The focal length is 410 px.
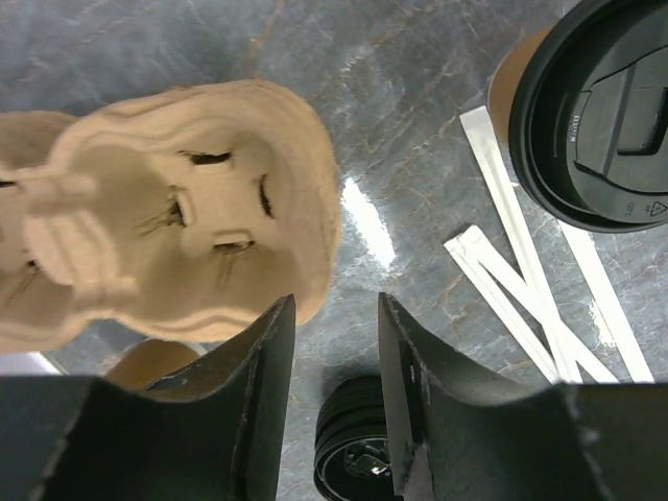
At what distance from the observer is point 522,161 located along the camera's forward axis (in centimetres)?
15.2

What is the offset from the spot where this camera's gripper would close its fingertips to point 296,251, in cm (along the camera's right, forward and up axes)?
(-1.7, 3.1, 1.9)

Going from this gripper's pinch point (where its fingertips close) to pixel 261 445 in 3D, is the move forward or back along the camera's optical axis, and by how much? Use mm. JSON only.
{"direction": "back", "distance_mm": 60}

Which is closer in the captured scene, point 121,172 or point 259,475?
point 259,475

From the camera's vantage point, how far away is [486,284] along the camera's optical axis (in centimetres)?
27.5

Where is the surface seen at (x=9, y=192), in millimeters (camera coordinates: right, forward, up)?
(-170, 209, 31)

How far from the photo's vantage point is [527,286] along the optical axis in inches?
10.74

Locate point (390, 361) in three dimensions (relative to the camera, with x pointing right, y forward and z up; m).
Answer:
(0.014, 0.115, -0.031)

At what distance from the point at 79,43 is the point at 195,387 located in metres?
0.242

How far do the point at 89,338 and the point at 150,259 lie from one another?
0.174 m

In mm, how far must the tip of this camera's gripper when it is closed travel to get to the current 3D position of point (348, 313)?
148

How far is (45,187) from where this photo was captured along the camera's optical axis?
6.48 inches

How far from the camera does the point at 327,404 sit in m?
0.303

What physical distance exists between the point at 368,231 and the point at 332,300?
0.192 feet

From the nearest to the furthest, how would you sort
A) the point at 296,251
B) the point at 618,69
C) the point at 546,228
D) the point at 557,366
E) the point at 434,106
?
the point at 618,69 → the point at 296,251 → the point at 434,106 → the point at 546,228 → the point at 557,366

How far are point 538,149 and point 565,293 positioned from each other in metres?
0.169

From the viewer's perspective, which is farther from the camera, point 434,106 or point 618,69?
point 434,106

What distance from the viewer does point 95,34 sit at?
0.224 meters

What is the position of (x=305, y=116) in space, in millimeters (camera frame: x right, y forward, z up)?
(-15, 178, 59)

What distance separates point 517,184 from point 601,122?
11.8 centimetres

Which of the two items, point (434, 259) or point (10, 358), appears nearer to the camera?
point (434, 259)

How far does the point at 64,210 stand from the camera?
16.4cm

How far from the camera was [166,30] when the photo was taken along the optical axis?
221 mm

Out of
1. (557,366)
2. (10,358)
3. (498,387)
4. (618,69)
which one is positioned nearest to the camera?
(498,387)

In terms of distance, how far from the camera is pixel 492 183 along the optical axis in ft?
0.809

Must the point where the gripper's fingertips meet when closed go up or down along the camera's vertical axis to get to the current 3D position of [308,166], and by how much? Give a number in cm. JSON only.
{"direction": "up", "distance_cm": 5.2}

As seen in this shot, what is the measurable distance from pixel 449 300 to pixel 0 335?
0.839ft
